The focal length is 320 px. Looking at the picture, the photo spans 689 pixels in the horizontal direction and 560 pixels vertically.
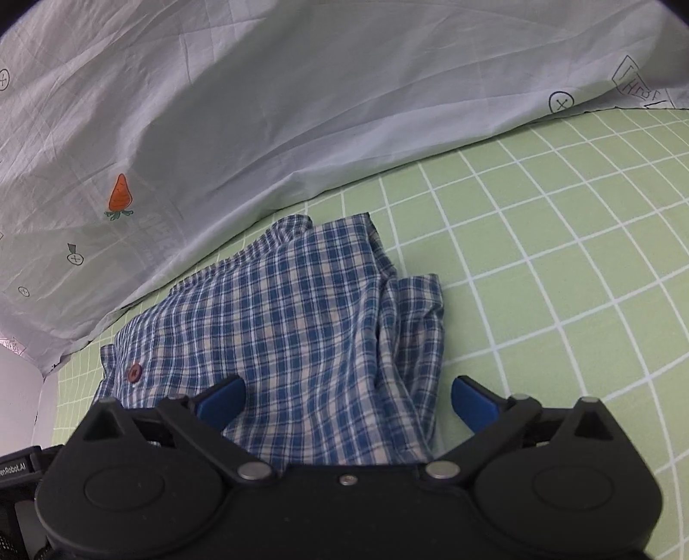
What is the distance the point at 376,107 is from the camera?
247mm

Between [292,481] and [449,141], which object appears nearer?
[292,481]

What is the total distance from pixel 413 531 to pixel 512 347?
12.9 cm

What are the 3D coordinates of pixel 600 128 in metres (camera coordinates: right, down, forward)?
(0.221, -0.152, 0.190)

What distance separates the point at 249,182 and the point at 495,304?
0.826 ft

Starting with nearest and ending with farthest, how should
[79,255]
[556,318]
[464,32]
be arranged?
[556,318], [464,32], [79,255]

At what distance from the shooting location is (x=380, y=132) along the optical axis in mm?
257

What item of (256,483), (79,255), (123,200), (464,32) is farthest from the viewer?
(79,255)

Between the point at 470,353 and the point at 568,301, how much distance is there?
0.204 feet

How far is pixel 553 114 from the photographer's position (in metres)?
0.215

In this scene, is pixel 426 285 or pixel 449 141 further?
pixel 449 141

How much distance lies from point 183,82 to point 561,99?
323mm

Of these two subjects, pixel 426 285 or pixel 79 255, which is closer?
pixel 426 285

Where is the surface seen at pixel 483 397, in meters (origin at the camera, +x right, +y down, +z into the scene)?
(0.046, 0.035, 0.103)

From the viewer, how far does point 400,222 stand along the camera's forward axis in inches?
9.10

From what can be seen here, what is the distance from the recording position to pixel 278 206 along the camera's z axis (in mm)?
305

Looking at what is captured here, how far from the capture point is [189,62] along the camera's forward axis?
0.185 metres

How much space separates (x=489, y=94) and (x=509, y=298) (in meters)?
0.190

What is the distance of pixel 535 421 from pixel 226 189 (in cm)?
32.2

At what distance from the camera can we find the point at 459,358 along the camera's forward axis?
15.8cm

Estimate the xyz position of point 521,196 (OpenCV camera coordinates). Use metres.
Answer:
(0.119, -0.072, 0.194)

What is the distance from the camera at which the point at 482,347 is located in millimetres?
155

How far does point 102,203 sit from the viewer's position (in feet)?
0.861
